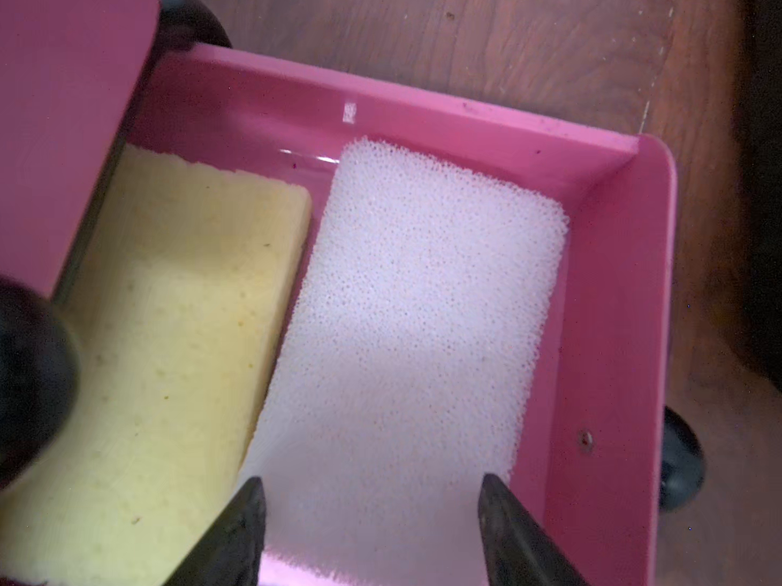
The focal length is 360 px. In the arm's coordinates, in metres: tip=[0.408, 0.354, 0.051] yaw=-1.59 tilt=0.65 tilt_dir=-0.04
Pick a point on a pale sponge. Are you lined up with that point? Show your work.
Pale sponge: at (393, 414)
Spot straight below the gripper: (375, 483)
Offset right in the picture ~ 0.006 m
Offset up in the picture ~ 0.018 m
Picture right, in the arm's axes = (cos(yaw), sin(yaw)) = (cos(-1.59), sin(-1.59)) = (-0.019, -1.000)
Picture up, in the arm's axes = (-sin(yaw), cos(yaw)) = (1.000, -0.019)
Move = offset right * picture right + offset up * picture up = 0.006 * (-0.019, -1.000) + 0.018 * (1.000, -0.019) = (0.018, -0.006) m
New position = tip + move = (0.408, 0.354) + (0.018, -0.006) = (0.426, 0.348) m
Distance to move = sqrt(0.018**2 + (-0.006)**2) = 0.019 m
Lined up (within 0.02 m)? 0.019 < 0.02, so yes
